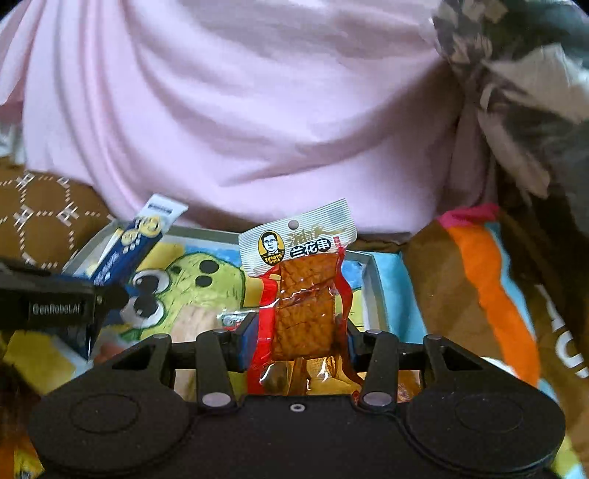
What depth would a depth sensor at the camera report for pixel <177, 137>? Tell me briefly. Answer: Approximately 319 millimeters.
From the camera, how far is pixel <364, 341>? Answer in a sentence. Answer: That's 100 millimeters.
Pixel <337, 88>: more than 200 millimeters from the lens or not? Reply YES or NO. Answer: YES
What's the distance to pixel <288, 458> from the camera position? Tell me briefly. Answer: Roughly 40 millimeters.
